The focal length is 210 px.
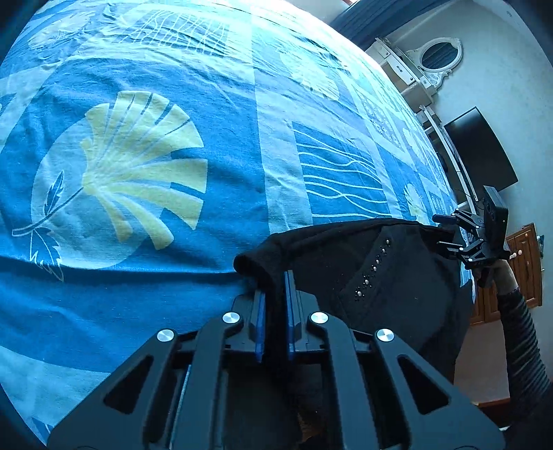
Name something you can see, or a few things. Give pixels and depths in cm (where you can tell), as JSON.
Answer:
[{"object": "oval mirror", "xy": [439, 58]}, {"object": "blue patterned bedspread", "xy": [155, 155], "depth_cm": 11.5}, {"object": "wooden cabinet", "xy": [525, 266]}, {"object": "dark screen", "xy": [480, 152]}]

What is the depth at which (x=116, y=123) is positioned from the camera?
0.103 meters

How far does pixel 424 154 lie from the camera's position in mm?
603

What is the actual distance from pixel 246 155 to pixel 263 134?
3.3 cm

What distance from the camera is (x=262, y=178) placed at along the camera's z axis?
0.507 feet

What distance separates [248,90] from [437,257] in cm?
36.4

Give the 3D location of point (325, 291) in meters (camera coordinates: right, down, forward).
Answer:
(0.035, 0.047, 0.140)

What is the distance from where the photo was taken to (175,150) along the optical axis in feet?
0.405

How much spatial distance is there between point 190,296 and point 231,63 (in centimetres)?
24.0

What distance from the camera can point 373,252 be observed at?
18.0 centimetres

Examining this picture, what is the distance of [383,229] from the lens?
0.203 m

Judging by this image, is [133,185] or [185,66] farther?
[185,66]

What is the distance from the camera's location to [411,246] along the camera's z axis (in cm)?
23.0

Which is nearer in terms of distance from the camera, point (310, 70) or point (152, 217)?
point (152, 217)

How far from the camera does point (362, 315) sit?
0.147m

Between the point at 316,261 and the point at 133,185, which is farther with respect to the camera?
the point at 316,261

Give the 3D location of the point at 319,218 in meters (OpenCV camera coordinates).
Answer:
(0.035, -0.004, 0.171)
